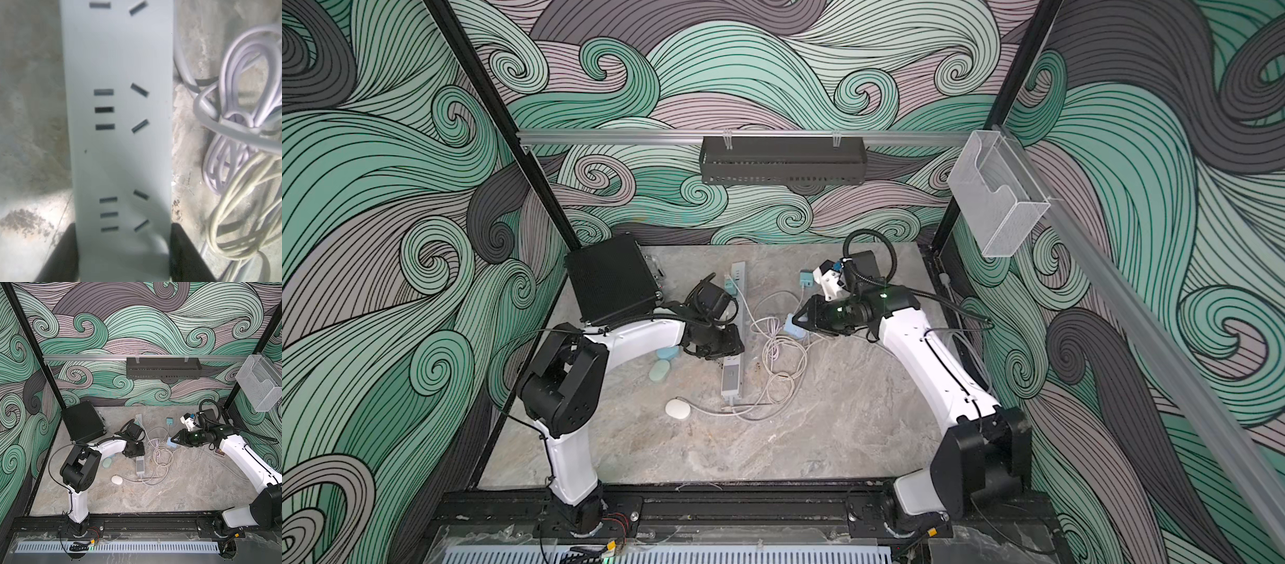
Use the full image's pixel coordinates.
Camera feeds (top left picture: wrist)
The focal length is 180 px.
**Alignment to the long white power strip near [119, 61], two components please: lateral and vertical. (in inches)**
left: 0.0 inches and up: 3.1 inches

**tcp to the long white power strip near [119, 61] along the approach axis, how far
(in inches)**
0.4 inches

